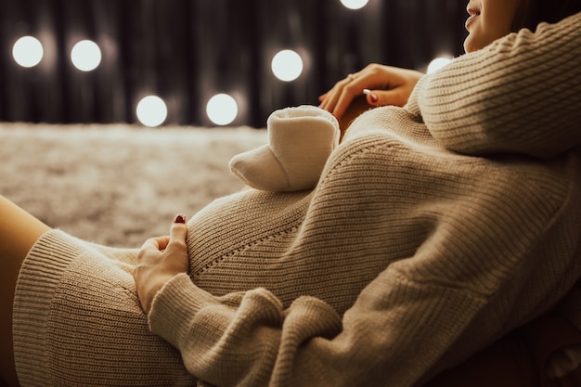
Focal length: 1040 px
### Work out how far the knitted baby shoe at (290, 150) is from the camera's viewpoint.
The knitted baby shoe at (290, 150) sits about 39.8 inches away.

